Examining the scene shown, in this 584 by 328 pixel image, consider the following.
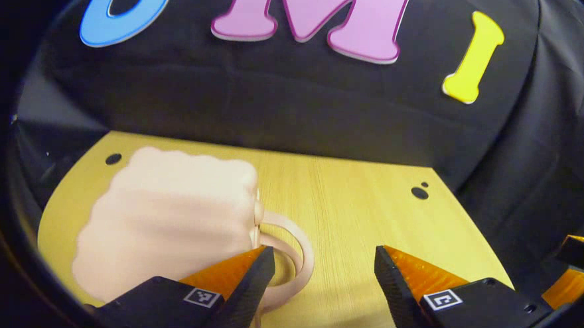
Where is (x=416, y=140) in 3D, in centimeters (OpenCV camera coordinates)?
(31.9, -6.7, 48.7)

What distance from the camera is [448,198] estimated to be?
50.1 centimetres

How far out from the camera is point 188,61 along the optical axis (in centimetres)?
33.3

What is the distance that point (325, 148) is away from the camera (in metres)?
0.510

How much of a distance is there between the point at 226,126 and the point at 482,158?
2.617 feet

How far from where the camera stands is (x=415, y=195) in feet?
1.657

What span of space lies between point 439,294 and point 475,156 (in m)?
0.717

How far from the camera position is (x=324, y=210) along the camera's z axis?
1.467ft

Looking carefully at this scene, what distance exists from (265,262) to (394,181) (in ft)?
1.675

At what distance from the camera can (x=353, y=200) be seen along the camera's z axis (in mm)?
475

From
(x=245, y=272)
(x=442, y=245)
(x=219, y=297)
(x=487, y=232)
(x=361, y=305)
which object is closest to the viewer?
(x=219, y=297)

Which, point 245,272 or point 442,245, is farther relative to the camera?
point 442,245

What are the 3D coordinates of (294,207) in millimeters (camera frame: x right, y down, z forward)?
(3, 103, 447)

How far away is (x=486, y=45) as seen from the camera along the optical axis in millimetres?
252

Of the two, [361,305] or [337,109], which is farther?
[337,109]

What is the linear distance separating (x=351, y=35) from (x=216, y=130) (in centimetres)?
35.9

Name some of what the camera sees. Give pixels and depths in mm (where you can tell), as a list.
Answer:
- wooden table (355, 203): 469 mm
- small pale pink suitcase (168, 217)

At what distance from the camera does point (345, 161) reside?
0.578 meters
